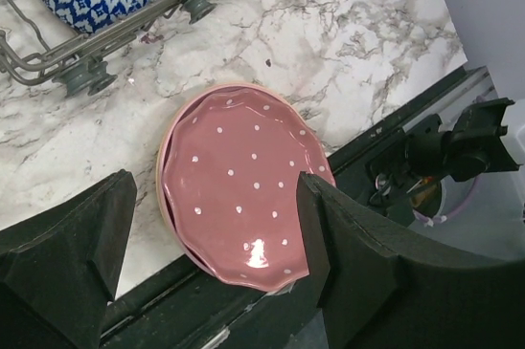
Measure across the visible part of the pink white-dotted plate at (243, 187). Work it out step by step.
Actual size ≈ 19.9 cm
Edges: (216, 278), (267, 90)
Size in pixels = √((267 - 216)² + (278 - 90)²) = 195 px
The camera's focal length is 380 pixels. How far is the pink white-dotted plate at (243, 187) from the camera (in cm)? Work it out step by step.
Distance = focal length · actual size / size in pixels = 380 · 19.9 / 195 = 38.8 cm
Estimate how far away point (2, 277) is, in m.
0.065
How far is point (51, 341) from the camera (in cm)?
8.2
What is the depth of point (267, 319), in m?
0.403
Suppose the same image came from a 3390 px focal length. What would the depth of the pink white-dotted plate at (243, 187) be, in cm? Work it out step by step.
Distance = focal length · actual size / size in pixels = 3390 · 19.9 / 195 = 346.0 cm
